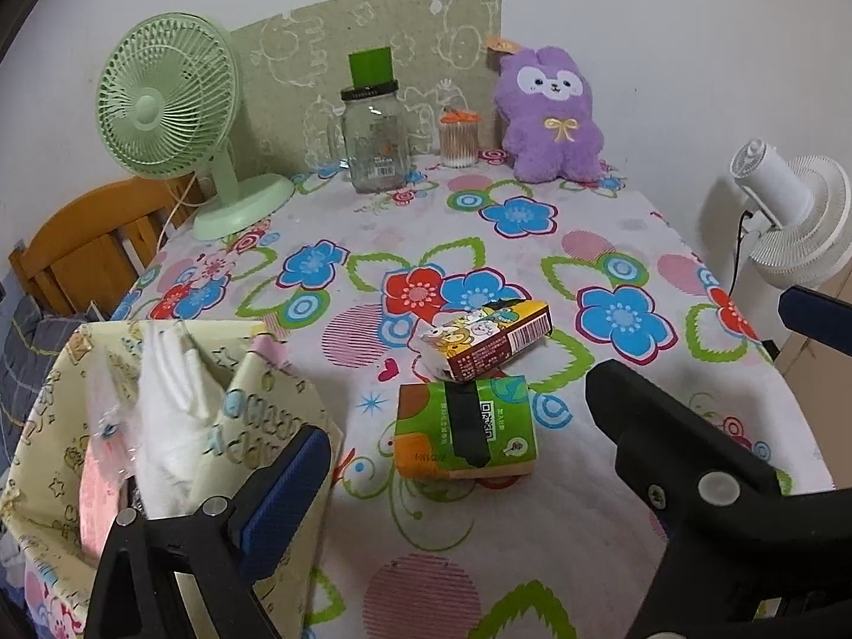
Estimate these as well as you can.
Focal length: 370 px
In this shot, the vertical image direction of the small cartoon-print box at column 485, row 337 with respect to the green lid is down.
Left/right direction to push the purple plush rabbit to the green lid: left.
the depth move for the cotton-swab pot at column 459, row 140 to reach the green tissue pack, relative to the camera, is closer
